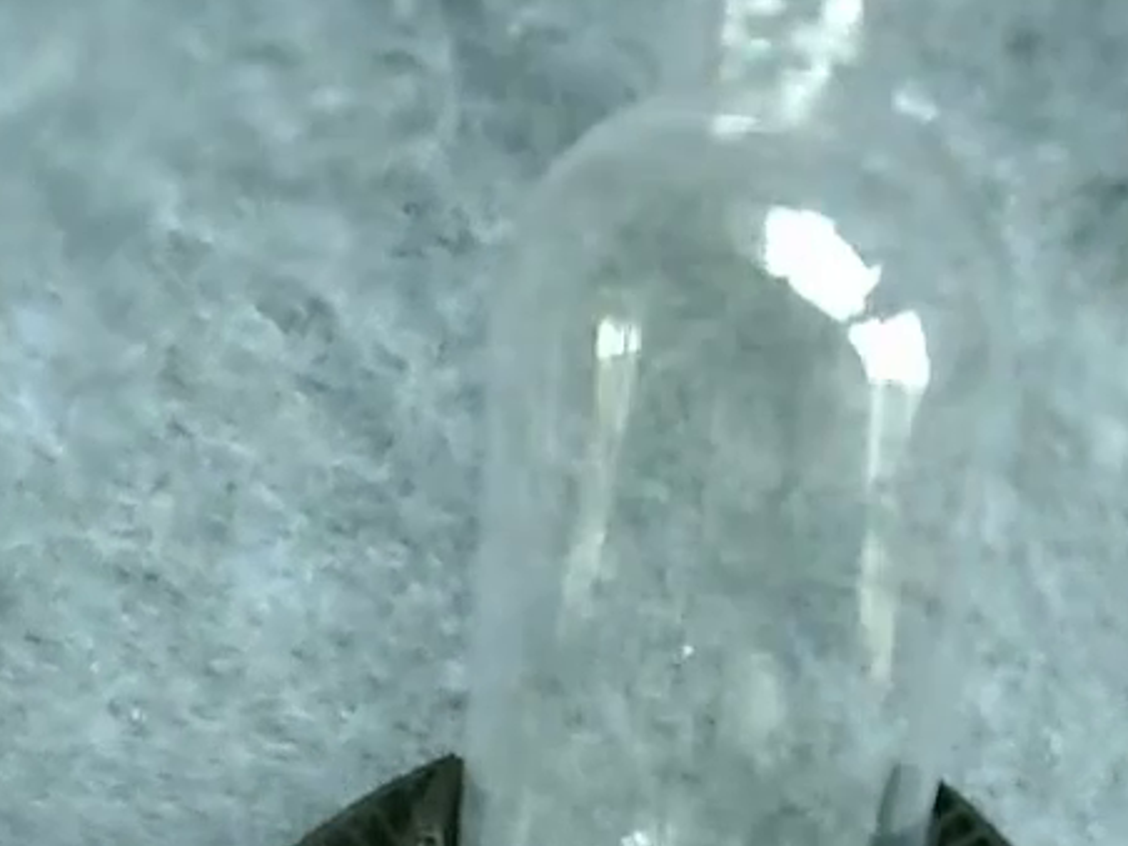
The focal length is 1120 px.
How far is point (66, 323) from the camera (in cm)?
10.9
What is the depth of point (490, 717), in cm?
11.7
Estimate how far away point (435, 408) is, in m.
0.112
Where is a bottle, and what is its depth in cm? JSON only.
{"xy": [749, 398], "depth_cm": 10.6}
